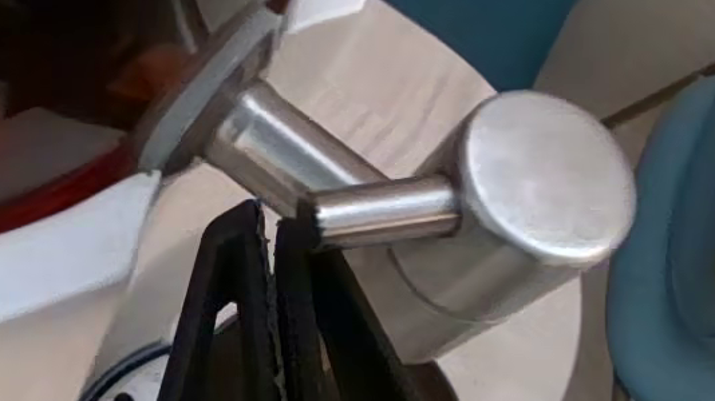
Let me know the depth of the tap seen at (534, 186). (in meters) Roughly is fine. Number only.
Answer: 0.12
Depth comparison between the surface at (623, 90) and the surface at (512, 150): which is farther?
Answer: surface at (623, 90)
For the surface at (409, 60) and the surface at (605, 70), which is farther from the camera?
Answer: surface at (605, 70)
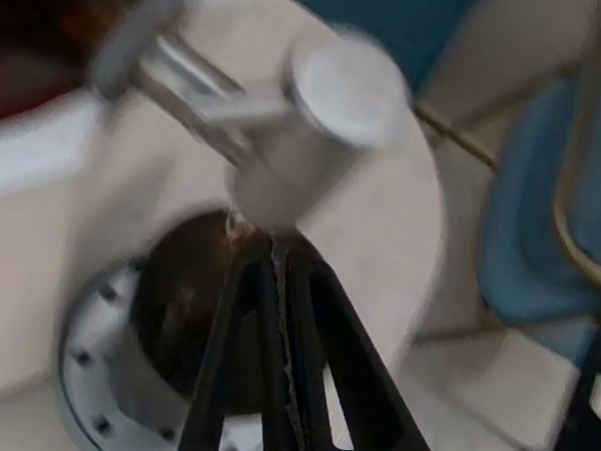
Let me know the depth of the cup seen at (179, 309). (in meters) Roughly is fine. Number only.
Answer: 0.23
Depth comparison between the surface at (558, 380) and the surface at (250, 194): which is farther?
Answer: surface at (558, 380)
For the surface at (271, 142) and the surface at (468, 103), which is farther from the camera?
Answer: surface at (468, 103)
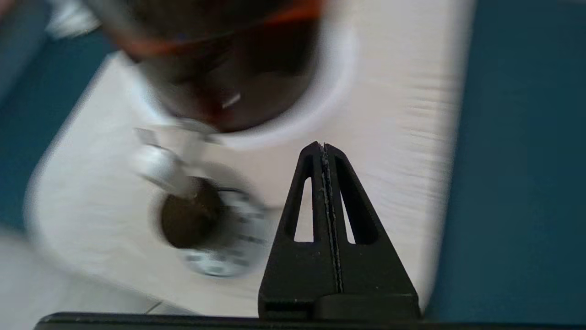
Let me know the depth of the cup seen at (189, 220). (in meters) Roughly is fine. Number only.
Answer: 0.29
Depth comparison between the surface at (96, 118) and the surface at (241, 86): which is farther?
Answer: surface at (96, 118)
For the surface at (173, 16) and the surface at (525, 52), which is farther from the camera?
Answer: surface at (525, 52)
